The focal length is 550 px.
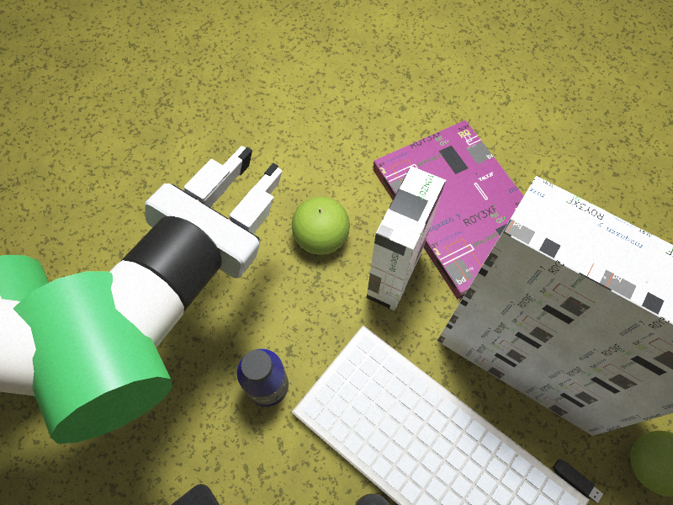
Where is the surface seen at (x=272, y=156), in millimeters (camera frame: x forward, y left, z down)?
(774, 89, -135)

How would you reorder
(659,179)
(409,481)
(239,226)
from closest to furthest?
1. (239,226)
2. (409,481)
3. (659,179)

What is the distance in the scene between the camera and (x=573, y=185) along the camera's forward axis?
2.473 ft

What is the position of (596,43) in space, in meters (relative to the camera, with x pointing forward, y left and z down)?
(0.863, -0.407, -0.327)

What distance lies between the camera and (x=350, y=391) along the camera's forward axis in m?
0.62

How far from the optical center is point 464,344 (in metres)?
0.62

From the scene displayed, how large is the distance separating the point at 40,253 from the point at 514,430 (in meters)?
0.62

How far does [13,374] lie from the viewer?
39.1 centimetres

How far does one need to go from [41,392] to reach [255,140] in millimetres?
484

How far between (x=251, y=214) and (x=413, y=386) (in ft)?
0.90

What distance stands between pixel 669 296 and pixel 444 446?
30.2 cm

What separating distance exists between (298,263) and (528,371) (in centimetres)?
30.2

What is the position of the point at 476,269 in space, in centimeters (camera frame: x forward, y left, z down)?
(67.6, -17.2, 2.1)

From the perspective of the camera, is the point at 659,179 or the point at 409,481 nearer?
the point at 409,481

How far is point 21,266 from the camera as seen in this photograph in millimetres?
545

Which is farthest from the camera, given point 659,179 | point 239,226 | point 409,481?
point 659,179

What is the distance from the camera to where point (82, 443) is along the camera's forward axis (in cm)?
61.2

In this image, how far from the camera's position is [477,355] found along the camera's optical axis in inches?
24.53

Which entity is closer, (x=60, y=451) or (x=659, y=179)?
(x=60, y=451)

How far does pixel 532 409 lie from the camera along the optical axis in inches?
24.75

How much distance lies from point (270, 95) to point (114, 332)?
0.51 meters

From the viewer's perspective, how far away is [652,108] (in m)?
0.81
